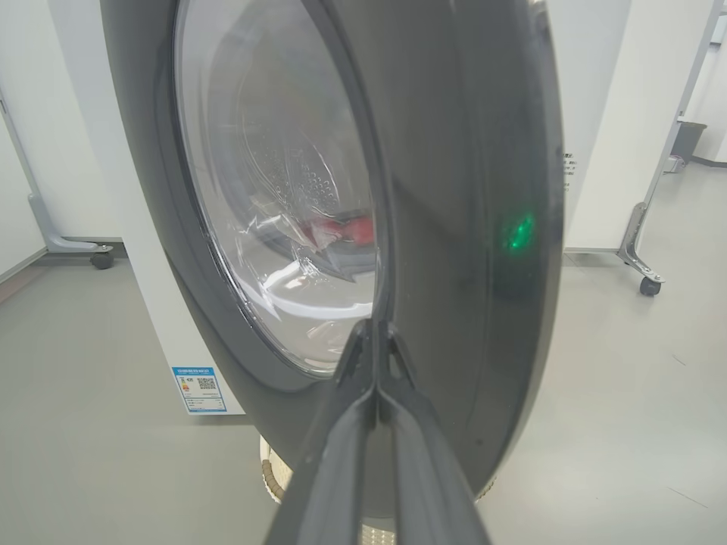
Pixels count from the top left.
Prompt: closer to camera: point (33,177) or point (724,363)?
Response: Point (724,363).

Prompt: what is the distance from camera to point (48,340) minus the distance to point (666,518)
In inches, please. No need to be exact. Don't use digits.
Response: Ten inches.

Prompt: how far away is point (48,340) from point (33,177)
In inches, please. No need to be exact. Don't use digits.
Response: Eighteen inches.

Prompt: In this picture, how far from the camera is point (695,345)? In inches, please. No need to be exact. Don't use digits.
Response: Thirty-one inches.

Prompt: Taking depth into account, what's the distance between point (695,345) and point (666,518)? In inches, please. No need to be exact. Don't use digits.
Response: Twenty inches.

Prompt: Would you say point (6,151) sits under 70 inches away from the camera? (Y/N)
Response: Y.

